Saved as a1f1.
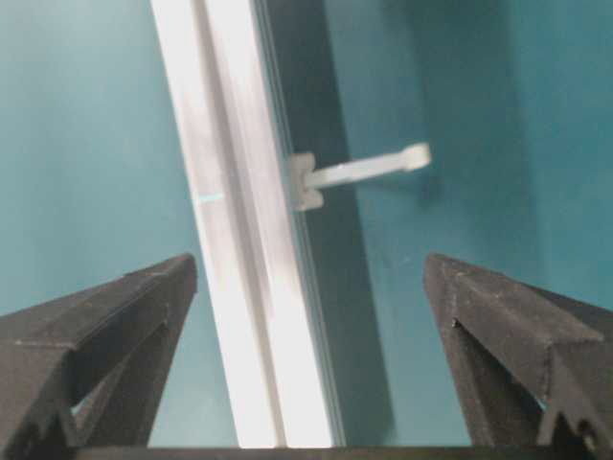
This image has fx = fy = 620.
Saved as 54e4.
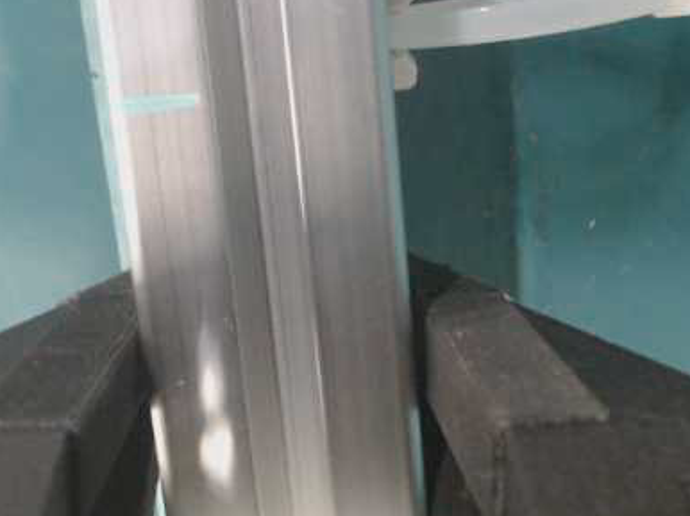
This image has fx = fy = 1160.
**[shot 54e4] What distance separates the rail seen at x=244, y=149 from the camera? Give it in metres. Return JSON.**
{"result_m": 0.117}

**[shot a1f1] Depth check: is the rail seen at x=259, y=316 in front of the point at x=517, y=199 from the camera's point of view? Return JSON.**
{"result": true}

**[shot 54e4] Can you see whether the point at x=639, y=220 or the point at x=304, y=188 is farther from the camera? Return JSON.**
{"result": "point at x=639, y=220"}

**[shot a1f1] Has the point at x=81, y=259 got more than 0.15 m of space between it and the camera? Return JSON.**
{"result": true}

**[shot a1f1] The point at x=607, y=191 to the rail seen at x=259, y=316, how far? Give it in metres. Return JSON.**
{"result_m": 0.137}

